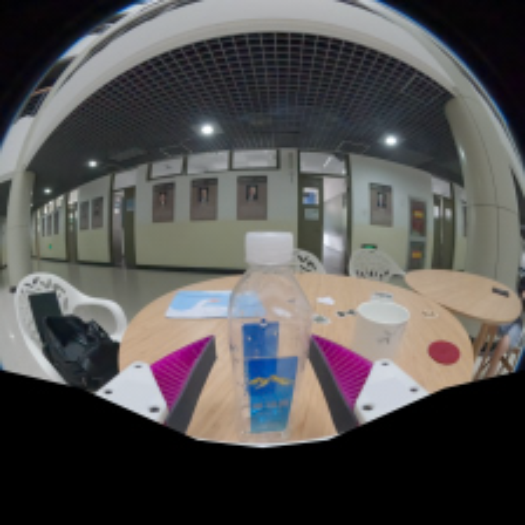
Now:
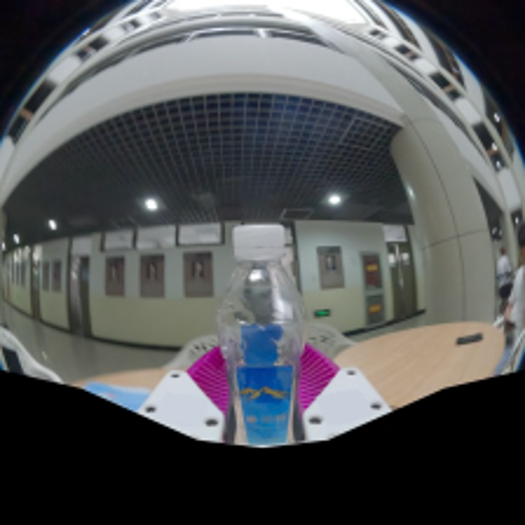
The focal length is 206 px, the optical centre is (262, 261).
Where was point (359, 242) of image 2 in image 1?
[409, 186]
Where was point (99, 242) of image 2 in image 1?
[146, 172]
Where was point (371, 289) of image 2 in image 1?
[415, 235]
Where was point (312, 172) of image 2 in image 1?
[373, 111]
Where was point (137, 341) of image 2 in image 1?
[184, 264]
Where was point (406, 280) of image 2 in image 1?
[446, 236]
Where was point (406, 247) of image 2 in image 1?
[450, 204]
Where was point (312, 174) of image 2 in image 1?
[373, 113]
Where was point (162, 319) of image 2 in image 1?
[213, 242]
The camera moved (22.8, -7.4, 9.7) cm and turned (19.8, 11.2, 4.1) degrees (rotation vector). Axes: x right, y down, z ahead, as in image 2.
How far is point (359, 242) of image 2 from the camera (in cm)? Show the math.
Match in image 1: (409, 186)
Lens distortion: too large to triangulate
Depth by eye ≈ 464.8 cm
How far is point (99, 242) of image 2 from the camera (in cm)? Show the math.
Match in image 1: (146, 172)
Lens distortion: too large to triangulate
Depth by eye ≈ 359.7 cm
